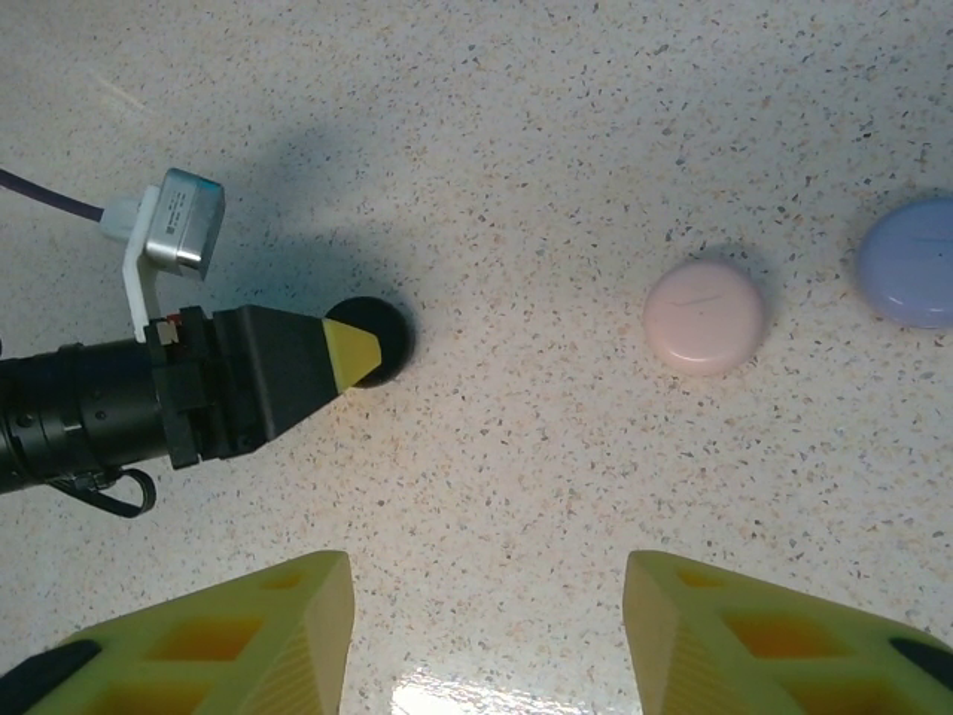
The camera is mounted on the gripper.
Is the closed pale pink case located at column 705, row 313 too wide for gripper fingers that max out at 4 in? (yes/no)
No
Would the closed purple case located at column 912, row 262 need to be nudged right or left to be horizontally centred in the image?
Left
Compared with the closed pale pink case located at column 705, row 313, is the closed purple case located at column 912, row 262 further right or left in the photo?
Right
